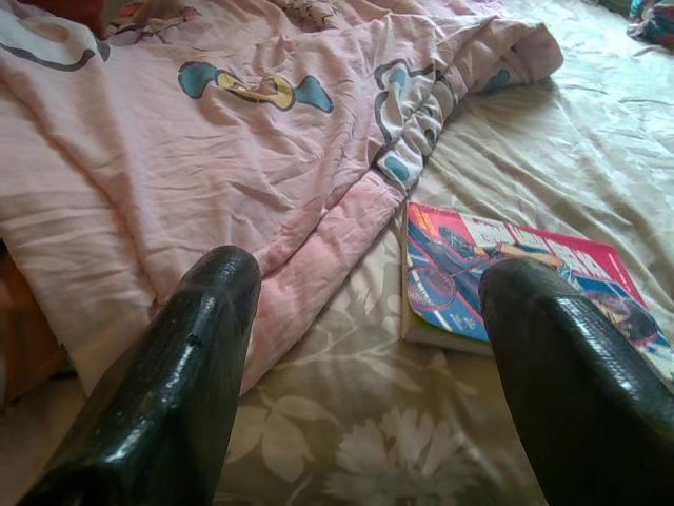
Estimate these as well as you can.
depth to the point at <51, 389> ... 9.1 in.
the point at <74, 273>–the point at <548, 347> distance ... 9.0 in.
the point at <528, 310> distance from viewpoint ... 3.1 in.
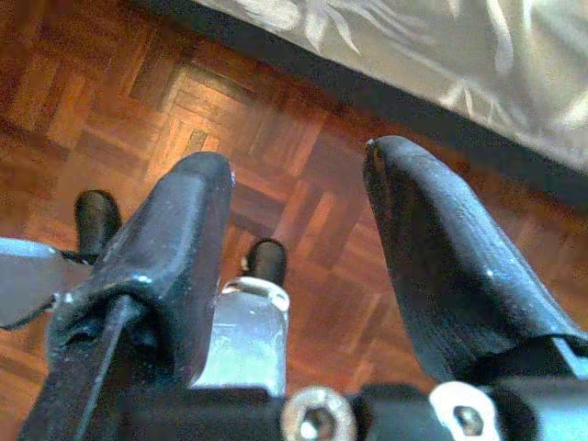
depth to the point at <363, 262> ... 26.9 in.
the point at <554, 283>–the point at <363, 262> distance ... 15.2 in.
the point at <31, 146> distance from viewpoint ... 26.1 in.
